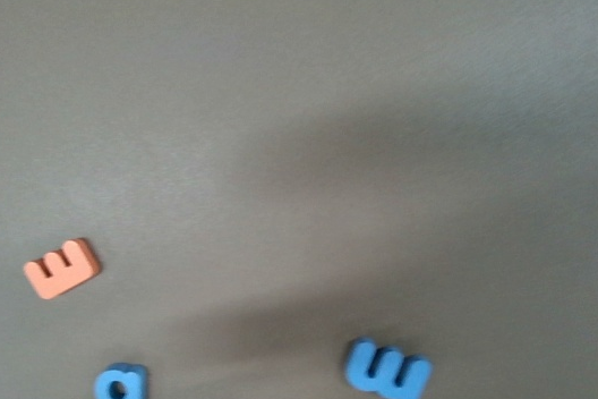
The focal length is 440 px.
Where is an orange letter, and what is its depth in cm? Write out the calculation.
Position in the image: (56, 273)
Endpoints: (32, 285), (91, 252)
Apparent span = sqrt((91 - 32)^2 + (285 - 252)^2) = 68 px
Actual span ≈ 3.4 cm
Depth = focal length * actual span / apparent span = 440 * 3.4 / 68 = 22.0 cm
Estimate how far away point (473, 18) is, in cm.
18.2
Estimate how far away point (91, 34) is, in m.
0.194
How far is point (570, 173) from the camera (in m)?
0.193
